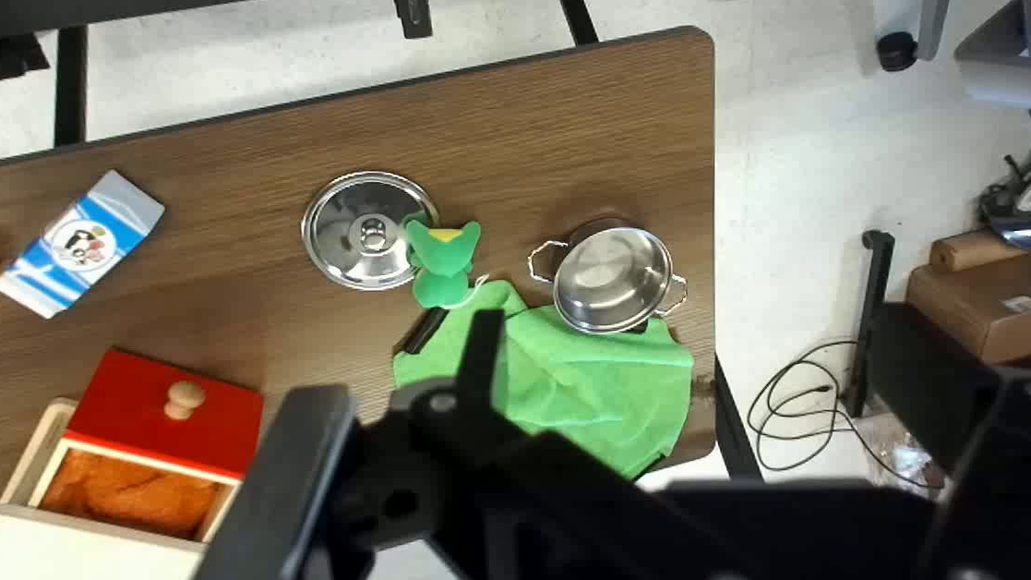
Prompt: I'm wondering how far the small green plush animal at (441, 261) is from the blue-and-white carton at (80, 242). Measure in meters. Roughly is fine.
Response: 0.22 m

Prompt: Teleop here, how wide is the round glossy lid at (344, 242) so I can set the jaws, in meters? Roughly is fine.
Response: 0.07 m

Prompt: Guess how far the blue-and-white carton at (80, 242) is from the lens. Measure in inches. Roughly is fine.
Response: 17 in

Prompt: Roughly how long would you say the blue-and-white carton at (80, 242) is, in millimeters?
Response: 101 mm

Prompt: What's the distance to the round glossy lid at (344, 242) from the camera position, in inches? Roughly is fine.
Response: 20 in

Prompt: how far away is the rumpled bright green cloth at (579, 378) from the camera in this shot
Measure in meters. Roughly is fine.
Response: 0.59 m

